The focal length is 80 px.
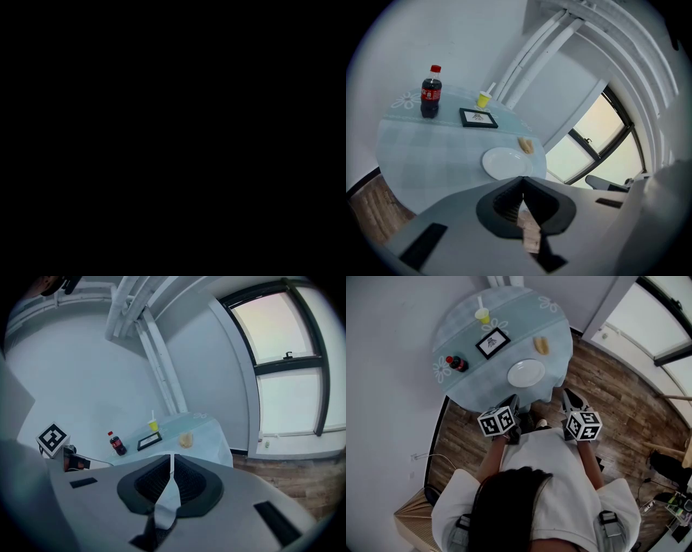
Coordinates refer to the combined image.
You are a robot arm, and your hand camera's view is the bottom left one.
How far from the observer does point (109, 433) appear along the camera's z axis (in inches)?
16.30

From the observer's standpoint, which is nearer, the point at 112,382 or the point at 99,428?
the point at 99,428

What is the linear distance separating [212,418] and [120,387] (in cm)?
100.7

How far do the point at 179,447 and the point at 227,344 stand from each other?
82.0 cm

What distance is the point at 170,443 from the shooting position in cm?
40.1

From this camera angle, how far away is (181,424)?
1.866 ft

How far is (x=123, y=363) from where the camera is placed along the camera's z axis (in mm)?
885

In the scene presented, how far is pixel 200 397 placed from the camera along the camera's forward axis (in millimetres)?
861

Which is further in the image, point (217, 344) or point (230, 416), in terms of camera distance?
point (230, 416)

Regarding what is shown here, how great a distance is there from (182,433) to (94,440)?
890mm

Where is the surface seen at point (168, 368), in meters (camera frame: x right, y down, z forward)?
(-0.038, -0.424, 0.725)

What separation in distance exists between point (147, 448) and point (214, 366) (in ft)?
2.669

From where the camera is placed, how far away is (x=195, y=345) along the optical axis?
641 mm

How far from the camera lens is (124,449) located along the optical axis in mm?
450

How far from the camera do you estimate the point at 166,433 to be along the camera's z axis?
517mm

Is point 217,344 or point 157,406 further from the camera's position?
point 157,406

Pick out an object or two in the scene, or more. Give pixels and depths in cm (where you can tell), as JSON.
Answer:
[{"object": "window", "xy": [282, 355]}, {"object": "pipes", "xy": [153, 355], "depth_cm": 77.5}]

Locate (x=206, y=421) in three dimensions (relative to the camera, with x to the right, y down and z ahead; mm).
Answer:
(200, 43, 480)
